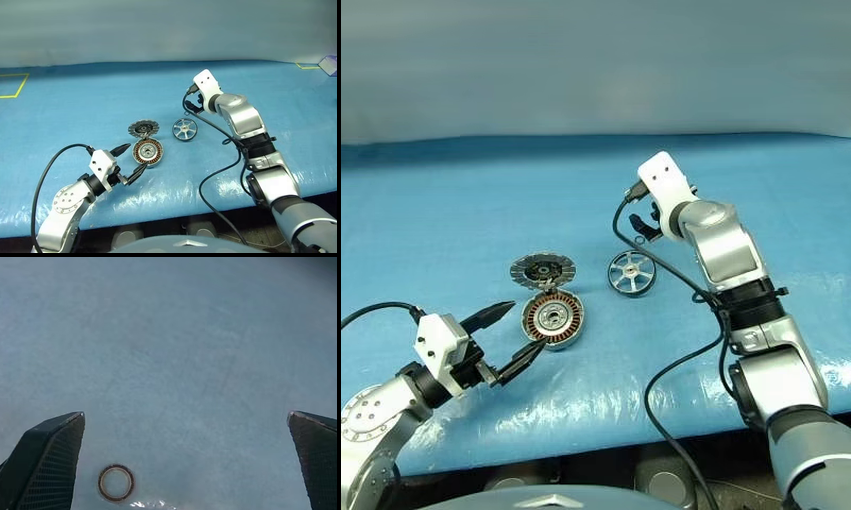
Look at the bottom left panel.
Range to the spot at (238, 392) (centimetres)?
Roughly 23.2 centimetres.
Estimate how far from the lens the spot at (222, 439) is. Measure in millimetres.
About 209 millimetres.
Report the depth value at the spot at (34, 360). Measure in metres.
0.192 metres.
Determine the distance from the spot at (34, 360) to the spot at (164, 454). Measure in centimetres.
About 10.1 centimetres.
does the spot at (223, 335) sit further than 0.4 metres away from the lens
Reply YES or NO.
NO.
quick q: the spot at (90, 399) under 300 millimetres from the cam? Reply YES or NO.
YES.
